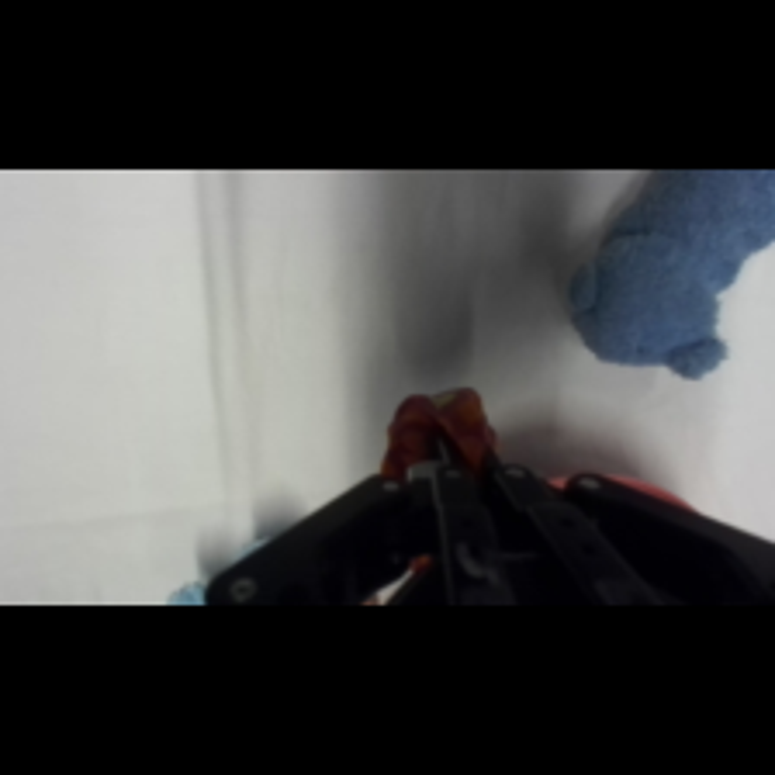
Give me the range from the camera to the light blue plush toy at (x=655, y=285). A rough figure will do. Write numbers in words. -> twenty-one centimetres
